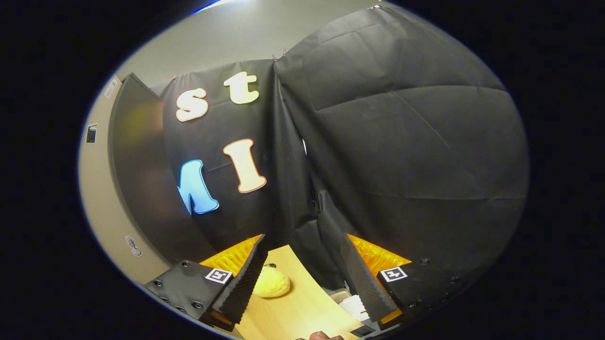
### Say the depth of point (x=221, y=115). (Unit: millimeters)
677 millimeters

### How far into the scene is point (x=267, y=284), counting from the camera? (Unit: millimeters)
382 millimeters

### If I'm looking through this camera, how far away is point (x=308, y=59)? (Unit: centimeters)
52.7 centimeters

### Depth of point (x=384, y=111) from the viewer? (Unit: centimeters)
38.3 centimeters

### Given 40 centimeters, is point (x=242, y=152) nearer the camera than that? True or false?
false

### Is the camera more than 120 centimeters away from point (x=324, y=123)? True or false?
false

